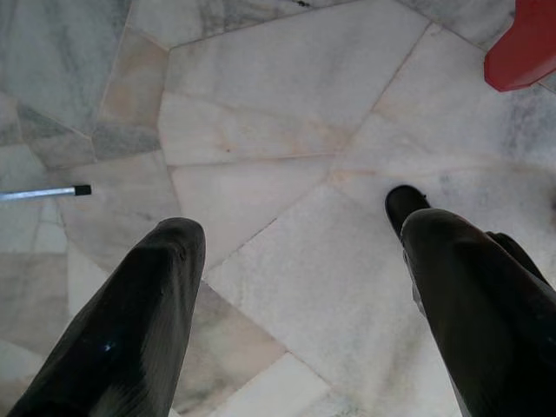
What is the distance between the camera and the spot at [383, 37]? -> The camera is 58.9 centimetres from the spot at [383, 37].
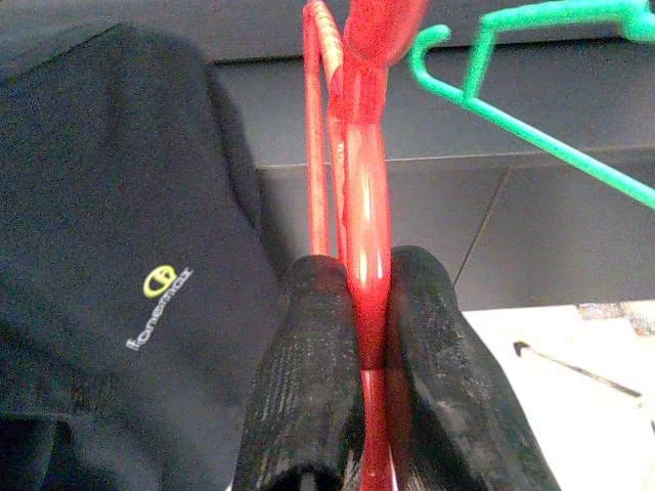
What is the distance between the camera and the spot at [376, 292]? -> The camera is 7.9 centimetres from the spot at [376, 292].
